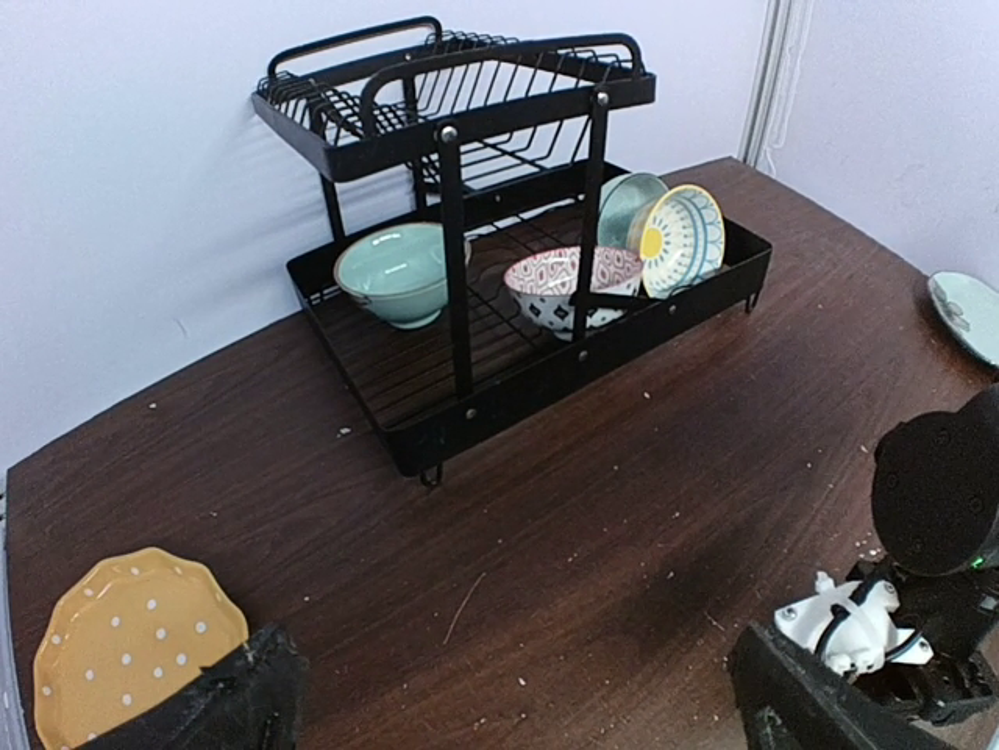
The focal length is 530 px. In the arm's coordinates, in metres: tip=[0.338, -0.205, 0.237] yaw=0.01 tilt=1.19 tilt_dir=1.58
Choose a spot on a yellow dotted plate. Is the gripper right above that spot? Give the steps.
Yellow dotted plate: at (147, 617)
Spot straight below the gripper: (524, 746)
Offset right in the image ≈ -0.267 m
Offset up in the image ≈ 0.051 m
Image right, in the arm's axes = (cos(yaw), sin(yaw)) = (cos(0.01), sin(0.01)) = (1.000, 0.010)
Image up, in the arm's axes = (-sin(yaw), cos(yaw)) = (-0.010, 1.000)
Move = offset right * image right + offset up * image up = -0.267 * (1.000, 0.010) + 0.051 * (-0.010, 1.000) = (-0.268, 0.048) m
New position = tip + move = (0.338, -0.205) + (-0.268, 0.048) = (0.070, -0.157) m
Length of the move = sqrt((-0.268)^2 + 0.048^2) = 0.272 m
Lined up (within 0.02 m)? 0.272 >= 0.02, so no
